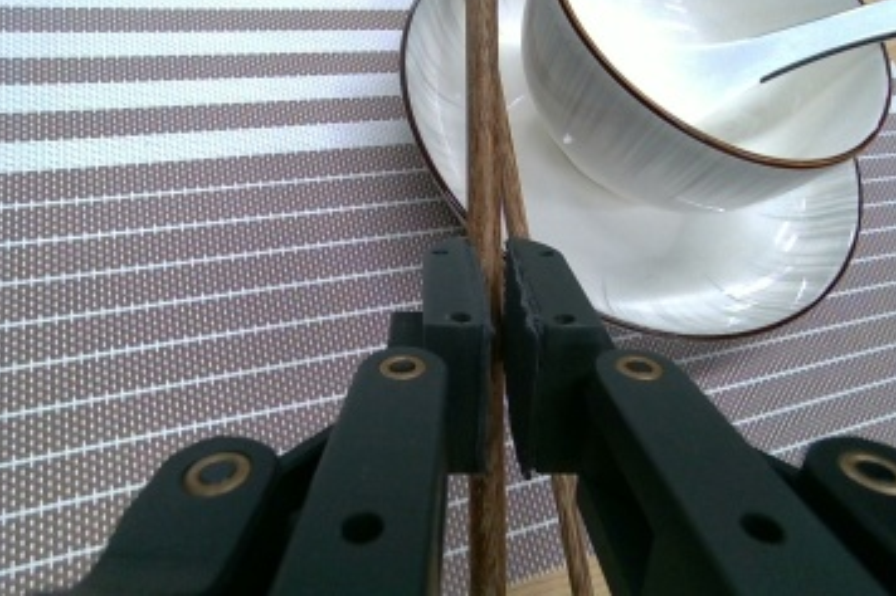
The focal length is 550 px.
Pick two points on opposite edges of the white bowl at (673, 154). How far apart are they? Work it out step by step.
True size ≈ 10.6 cm
Edge pixels: (534, 100), (887, 100)
Size in pixels = 887 − 534 = 353 px
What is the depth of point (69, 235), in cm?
16.3
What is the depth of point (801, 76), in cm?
18.6
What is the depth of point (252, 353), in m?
0.163
